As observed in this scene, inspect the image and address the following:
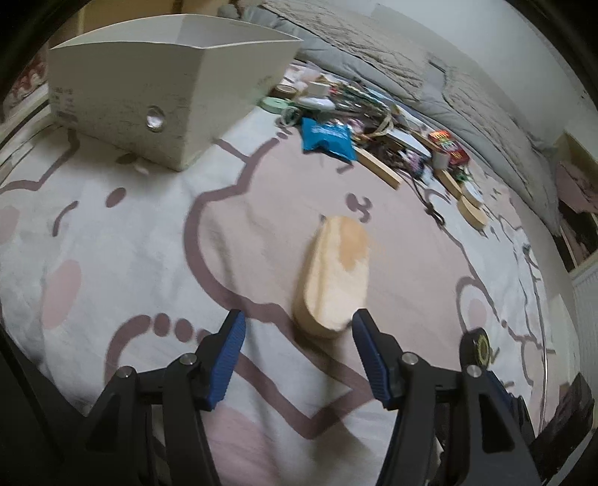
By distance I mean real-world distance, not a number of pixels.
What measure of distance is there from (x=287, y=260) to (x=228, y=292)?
4.7 cm

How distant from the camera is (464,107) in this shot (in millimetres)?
593

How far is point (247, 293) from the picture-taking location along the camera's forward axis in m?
0.14

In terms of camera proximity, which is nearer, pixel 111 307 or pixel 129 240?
pixel 111 307

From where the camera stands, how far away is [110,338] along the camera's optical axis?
0.299 feet

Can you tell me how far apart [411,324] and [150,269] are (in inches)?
7.46

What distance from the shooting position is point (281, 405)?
0.11 metres

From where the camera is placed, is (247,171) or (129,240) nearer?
(129,240)

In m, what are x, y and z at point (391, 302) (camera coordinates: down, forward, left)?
(0.036, 0.164, -0.073)

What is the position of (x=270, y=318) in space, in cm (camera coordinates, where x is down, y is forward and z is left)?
(3.7, 13.3, 1.6)

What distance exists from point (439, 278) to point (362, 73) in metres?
0.76

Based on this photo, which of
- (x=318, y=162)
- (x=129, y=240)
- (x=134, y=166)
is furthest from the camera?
(x=318, y=162)

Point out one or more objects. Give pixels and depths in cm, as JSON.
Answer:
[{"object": "patterned blanket", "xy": [150, 243], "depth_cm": 13.0}]

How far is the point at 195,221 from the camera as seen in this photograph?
0.15 m

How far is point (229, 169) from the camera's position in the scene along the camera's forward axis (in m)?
0.19

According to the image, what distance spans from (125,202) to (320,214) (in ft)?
0.53

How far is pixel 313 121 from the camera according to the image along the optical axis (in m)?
0.26

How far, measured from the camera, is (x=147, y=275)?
4.68 inches
